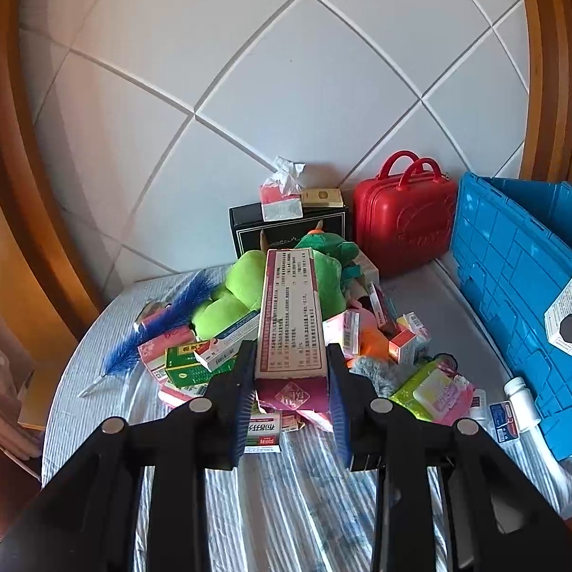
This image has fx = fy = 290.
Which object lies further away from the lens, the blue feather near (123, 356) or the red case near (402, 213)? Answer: The red case.
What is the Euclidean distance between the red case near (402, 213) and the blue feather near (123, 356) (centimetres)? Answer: 67.7 centimetres.
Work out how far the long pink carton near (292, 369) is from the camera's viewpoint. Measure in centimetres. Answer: 10.8 centimetres.
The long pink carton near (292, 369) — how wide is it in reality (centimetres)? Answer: 2.7 centimetres.
